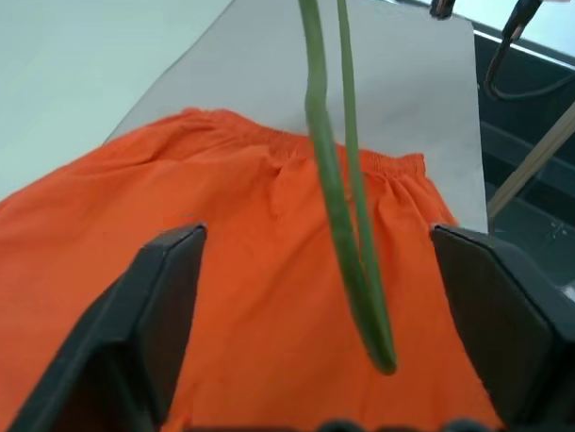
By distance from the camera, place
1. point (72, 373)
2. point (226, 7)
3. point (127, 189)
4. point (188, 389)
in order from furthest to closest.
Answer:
point (226, 7), point (127, 189), point (188, 389), point (72, 373)

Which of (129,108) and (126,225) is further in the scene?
(129,108)

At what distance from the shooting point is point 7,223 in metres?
0.281

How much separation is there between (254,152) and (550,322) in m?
0.319

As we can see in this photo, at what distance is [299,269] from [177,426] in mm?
134

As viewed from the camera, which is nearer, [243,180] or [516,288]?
[516,288]

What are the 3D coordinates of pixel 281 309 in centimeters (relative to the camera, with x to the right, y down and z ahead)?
(-0.5, 6.8, 27.0)

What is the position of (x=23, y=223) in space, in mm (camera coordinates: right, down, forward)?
(-207, 6, 286)

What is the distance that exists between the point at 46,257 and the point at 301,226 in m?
0.199

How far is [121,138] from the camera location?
341 mm

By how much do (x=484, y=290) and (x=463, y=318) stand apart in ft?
0.042

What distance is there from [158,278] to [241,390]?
0.195 metres

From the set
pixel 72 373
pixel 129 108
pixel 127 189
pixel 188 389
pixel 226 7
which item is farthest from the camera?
pixel 226 7

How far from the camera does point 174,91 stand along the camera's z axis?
0.446 m

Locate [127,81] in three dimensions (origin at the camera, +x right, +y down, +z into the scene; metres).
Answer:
(-0.195, -0.165, 0.450)

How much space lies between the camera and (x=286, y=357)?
0.253 meters

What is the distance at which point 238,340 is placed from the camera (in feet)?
0.842

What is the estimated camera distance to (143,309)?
0.064 meters

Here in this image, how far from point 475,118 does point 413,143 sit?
0.112 metres

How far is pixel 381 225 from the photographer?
327 millimetres

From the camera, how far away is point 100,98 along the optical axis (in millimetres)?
426

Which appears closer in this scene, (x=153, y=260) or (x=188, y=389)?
(x=153, y=260)

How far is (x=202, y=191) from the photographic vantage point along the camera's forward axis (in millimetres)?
320
